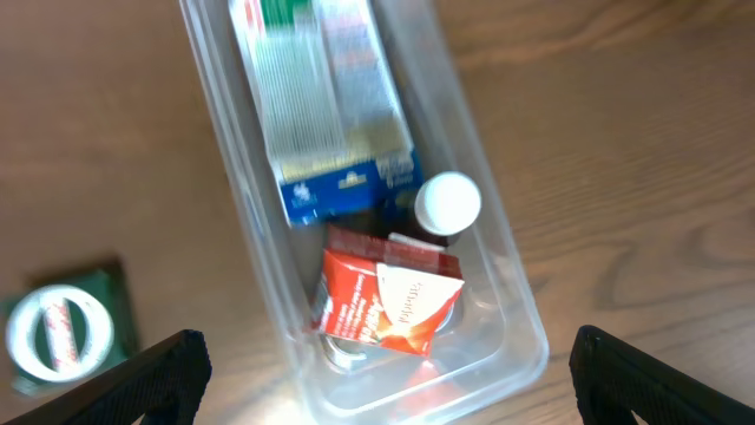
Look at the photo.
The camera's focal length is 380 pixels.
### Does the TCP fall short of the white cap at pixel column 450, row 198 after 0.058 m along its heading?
Yep.

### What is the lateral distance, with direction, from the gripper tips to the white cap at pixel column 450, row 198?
Right 0.035 m.

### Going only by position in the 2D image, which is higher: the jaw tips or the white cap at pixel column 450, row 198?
The white cap at pixel column 450, row 198.

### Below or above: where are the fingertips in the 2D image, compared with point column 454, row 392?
Above.

